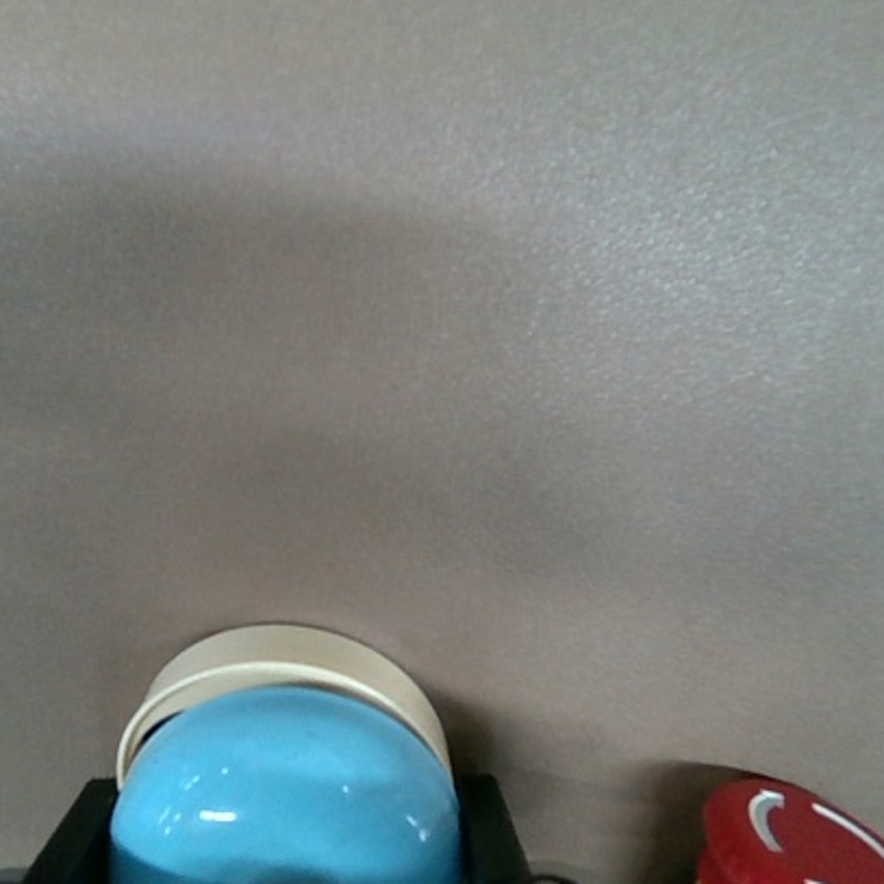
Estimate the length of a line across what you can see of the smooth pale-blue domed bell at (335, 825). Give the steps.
Real size ≈ 5.4 cm
Edge pixels: (111, 825), (457, 825)
Size in the image = 457 - 111 = 346 px
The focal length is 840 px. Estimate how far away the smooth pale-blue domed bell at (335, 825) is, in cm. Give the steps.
Depth = focal length · real size / size in the image = 840 · 5.4 / 346 = 13.1 cm
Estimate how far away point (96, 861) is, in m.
0.13
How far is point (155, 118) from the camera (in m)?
0.13
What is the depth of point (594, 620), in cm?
14.6
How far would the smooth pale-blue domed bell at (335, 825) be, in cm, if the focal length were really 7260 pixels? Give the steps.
Depth = focal length · real size / size in the image = 7260 · 5.4 / 346 = 113.3 cm
